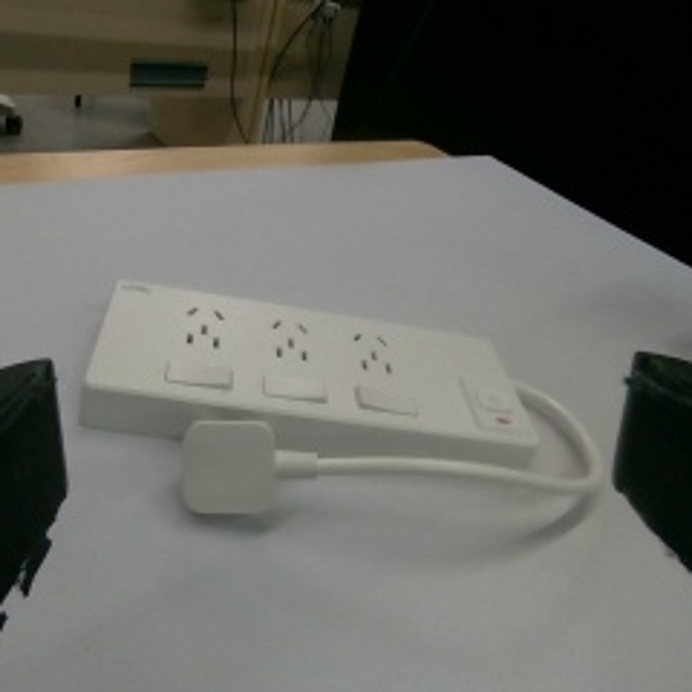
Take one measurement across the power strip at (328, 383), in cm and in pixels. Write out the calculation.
True span ≈ 20.8 cm
Edges: (94, 352), (522, 409)
Span in pixels = √((522 − 94)² + (409 − 352)²) = 432 px
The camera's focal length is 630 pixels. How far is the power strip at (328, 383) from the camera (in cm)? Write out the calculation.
Depth = focal length × true span ÷ span in pixels = 630 × 20.8 ÷ 432 = 30.3 cm
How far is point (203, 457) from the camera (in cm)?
24.1
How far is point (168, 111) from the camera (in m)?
2.155
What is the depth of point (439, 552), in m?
0.263
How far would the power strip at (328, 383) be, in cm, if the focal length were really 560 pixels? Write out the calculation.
Depth = focal length × true span ÷ span in pixels = 560 × 20.8 ÷ 432 = 27.0 cm
